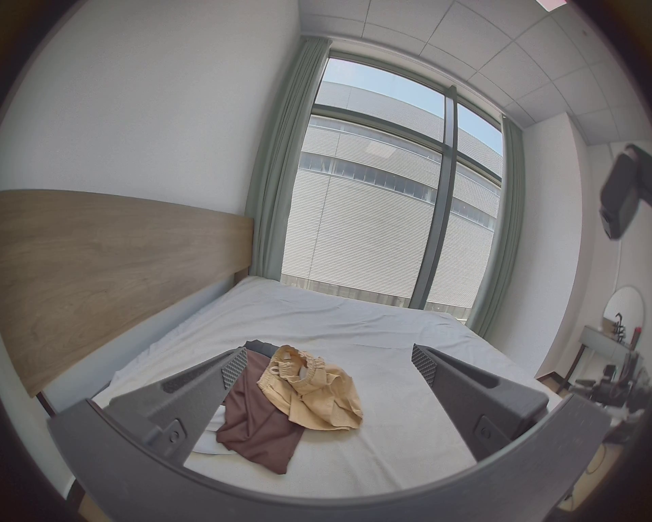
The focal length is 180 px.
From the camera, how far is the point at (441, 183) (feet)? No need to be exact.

5 feet

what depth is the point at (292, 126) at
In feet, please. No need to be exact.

4 feet

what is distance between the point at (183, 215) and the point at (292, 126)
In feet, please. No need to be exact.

4 feet

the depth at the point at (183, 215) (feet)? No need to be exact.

2 feet

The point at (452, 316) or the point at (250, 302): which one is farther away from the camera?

the point at (452, 316)

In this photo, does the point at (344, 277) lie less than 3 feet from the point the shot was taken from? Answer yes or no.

no

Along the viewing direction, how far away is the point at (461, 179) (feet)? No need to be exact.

5 feet

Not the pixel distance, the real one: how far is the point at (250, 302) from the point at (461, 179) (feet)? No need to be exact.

7 feet

